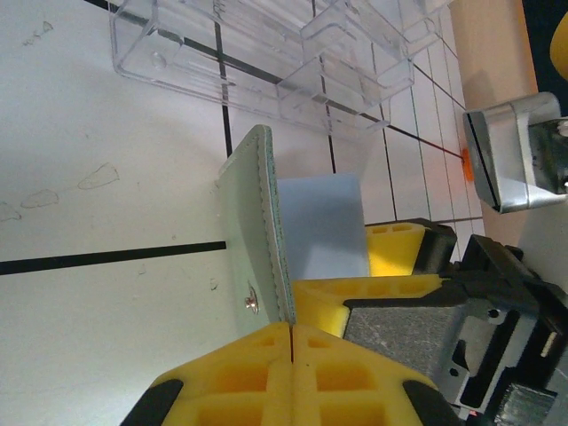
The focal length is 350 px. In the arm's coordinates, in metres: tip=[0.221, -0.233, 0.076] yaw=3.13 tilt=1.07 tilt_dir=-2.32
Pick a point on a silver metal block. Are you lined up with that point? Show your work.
Silver metal block: pixel (515, 155)
Going straight down, the gripper lands at: (152, 330)
Offset right in the image: about 0.064 m
Offset up in the image: about 0.062 m
Image right, in the arm's axes = (cos(yaw), sin(yaw)) = (cos(3.13), sin(3.13)) = (-1.000, 0.012)
Image up, in the arm's axes = (-sin(yaw), cos(yaw)) = (-0.012, -1.000)
Move = offset right * image right + offset up * image up = 0.064 * (-1.000, 0.012) + 0.062 * (-0.012, -1.000) = (-0.065, -0.061) m
New position = tip + move = (0.221, -0.233) + (-0.065, -0.061) = (0.156, -0.294) m
Distance to move = sqrt((-0.065)^2 + (-0.061)^2) = 0.089 m
Lined up (within 0.02 m)? 0.089 >= 0.02, so no
